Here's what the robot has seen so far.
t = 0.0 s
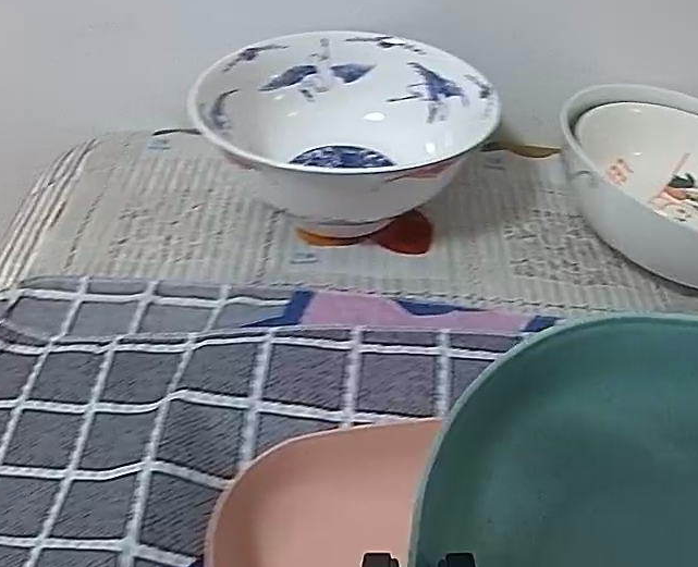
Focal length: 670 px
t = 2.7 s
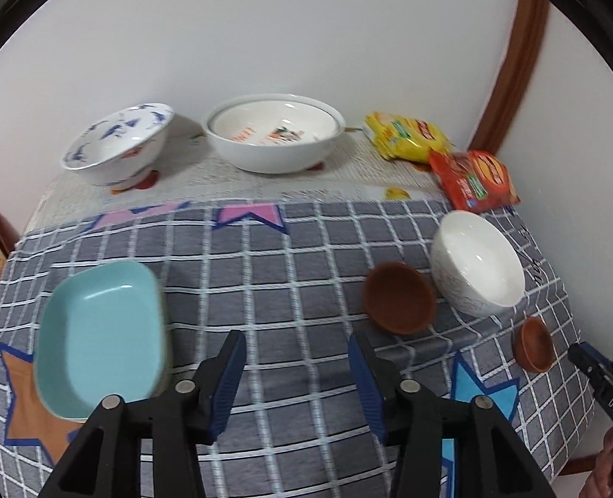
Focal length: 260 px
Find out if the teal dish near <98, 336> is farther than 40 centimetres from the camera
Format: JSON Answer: {"estimate": false}
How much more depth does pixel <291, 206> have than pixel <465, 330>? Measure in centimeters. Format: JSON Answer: {"estimate_cm": 7.6}
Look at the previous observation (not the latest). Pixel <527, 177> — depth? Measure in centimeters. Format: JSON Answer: {"estimate_cm": 47.1}
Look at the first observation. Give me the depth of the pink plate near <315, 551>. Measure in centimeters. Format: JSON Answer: {"estimate_cm": 25.2}
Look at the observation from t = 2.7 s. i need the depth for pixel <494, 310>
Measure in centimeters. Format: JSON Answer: {"estimate_cm": 19.4}
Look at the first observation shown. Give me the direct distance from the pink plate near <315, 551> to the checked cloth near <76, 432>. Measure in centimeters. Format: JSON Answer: {"estimate_cm": 12.8}
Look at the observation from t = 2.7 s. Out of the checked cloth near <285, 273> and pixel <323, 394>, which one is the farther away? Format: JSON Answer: {"estimate": "checked cloth near <285, 273>"}
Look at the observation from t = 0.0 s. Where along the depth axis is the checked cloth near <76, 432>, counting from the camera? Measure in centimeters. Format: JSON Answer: {"estimate_cm": 29.2}
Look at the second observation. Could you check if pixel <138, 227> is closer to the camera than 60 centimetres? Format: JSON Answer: {"estimate": true}
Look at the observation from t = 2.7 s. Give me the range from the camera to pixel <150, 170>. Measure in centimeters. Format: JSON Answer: {"estimate_cm": 33.0}
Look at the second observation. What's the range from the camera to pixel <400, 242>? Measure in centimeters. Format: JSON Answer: {"estimate_cm": 29.0}
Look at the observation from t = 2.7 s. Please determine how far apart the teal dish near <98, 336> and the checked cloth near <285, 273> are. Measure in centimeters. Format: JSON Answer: {"estimate_cm": 19.3}
